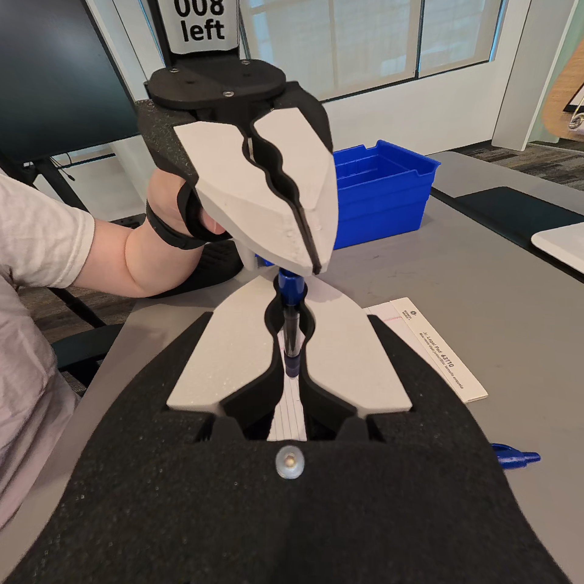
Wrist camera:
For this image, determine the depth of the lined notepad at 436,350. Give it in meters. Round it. Approximately 0.24 m.
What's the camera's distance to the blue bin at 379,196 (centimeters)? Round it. Approximately 35 cm.
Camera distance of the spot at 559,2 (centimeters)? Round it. Approximately 193 cm.
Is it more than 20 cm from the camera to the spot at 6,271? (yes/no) Yes.
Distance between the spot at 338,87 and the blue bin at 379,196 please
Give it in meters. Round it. Approximately 2.70 m.
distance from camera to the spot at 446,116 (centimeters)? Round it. Approximately 255 cm.
